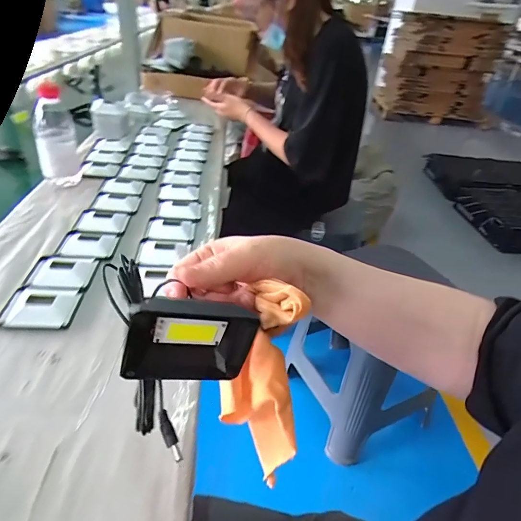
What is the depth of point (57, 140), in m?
0.62
